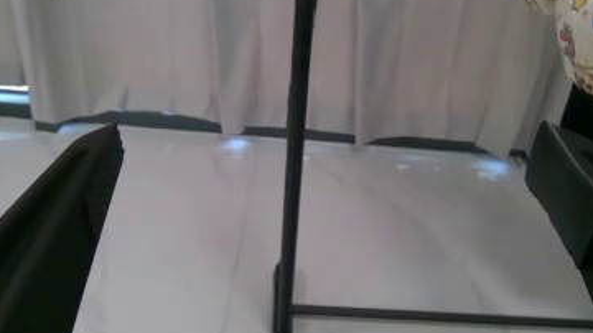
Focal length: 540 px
Do you think the spot at 483,140 or the spot at 226,312 is closer to the camera?
the spot at 226,312

From this vantage point, how far off is the spot at 4,124?
1.58 m

Report the point-to-point distance between the spot at 4,124 and the spot at 198,188.
0.67 m

